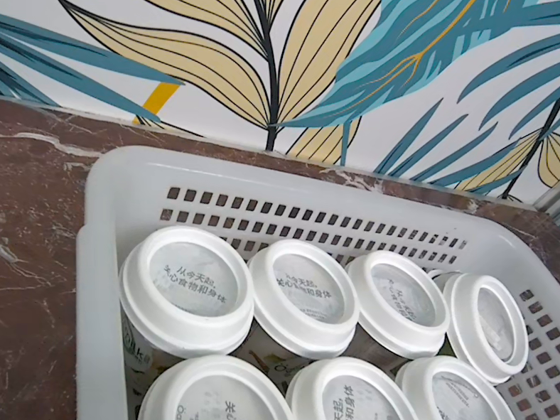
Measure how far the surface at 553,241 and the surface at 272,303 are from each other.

63.3 centimeters

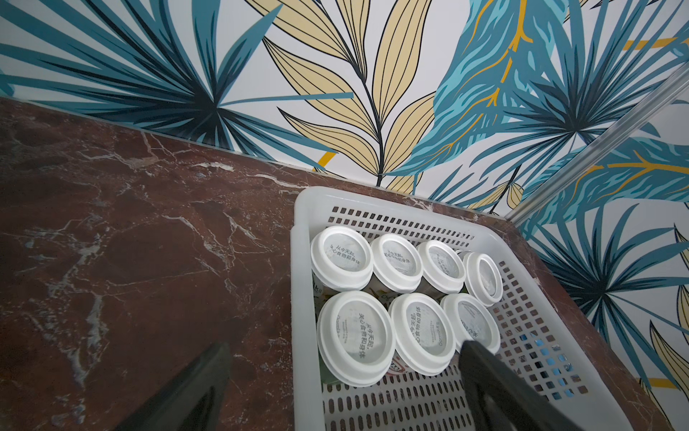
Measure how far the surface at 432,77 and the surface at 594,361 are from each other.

60.5 centimeters

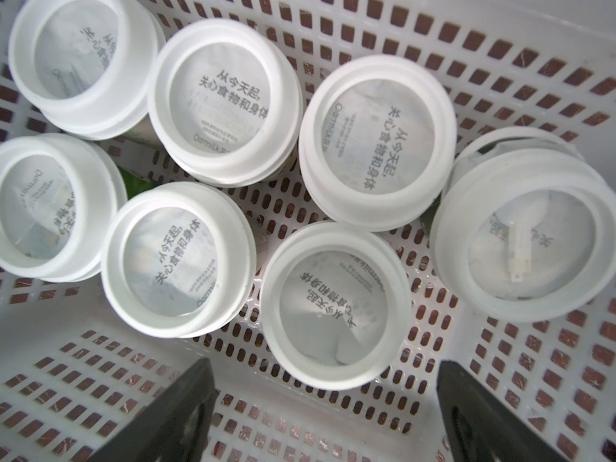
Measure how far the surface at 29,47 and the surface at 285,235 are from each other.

16.2 centimeters

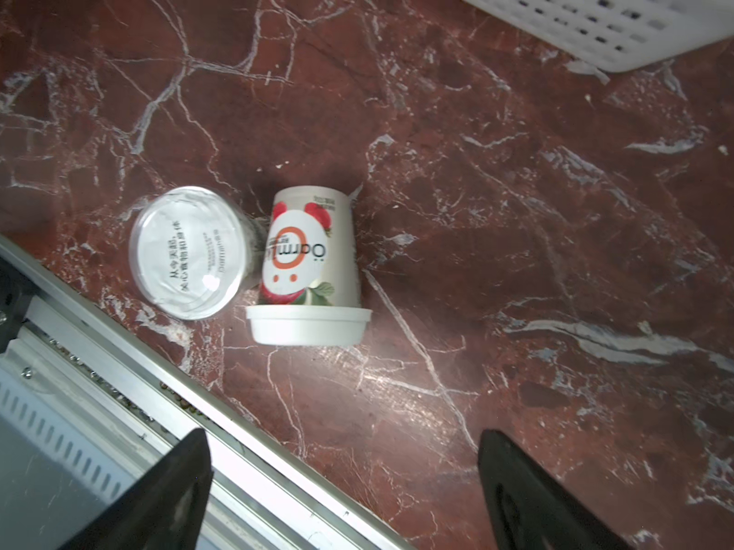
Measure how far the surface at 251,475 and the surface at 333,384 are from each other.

9.7 centimeters

